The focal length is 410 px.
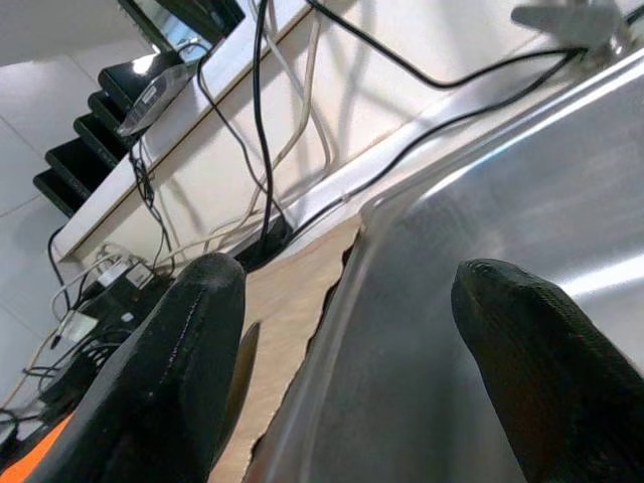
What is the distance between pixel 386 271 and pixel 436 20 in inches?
10.24

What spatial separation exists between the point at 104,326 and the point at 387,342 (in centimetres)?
54.5

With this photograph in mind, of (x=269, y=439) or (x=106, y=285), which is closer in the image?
(x=269, y=439)

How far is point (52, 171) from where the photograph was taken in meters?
0.747

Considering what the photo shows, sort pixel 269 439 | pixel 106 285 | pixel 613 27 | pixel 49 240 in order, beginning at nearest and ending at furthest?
pixel 269 439 < pixel 613 27 < pixel 106 285 < pixel 49 240

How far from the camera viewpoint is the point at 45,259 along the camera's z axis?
78.7 cm

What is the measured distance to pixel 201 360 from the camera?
6.7 centimetres

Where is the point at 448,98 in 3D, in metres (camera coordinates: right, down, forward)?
(0.138, -0.154, 0.446)

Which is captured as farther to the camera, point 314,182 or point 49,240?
point 49,240

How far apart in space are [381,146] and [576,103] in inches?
8.48

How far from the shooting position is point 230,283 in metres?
0.088

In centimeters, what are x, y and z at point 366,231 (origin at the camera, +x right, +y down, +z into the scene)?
(4.2, -0.5, 39.6)

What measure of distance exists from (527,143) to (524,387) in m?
0.327

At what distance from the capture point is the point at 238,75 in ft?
1.542

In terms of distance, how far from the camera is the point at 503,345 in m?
0.078

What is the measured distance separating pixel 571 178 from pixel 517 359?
0.338 m

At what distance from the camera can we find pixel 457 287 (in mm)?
103

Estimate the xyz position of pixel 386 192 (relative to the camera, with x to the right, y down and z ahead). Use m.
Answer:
(0.069, -0.048, 0.440)

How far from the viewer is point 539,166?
0.353 metres

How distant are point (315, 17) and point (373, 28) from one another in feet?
0.205

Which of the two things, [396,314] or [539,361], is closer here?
[539,361]

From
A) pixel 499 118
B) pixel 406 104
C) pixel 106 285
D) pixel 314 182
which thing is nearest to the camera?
pixel 499 118

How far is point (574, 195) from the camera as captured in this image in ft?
1.168
